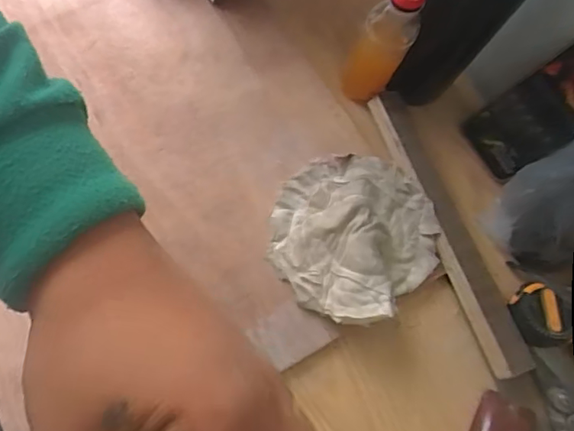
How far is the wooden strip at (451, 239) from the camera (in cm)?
57.7
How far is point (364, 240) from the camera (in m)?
0.546
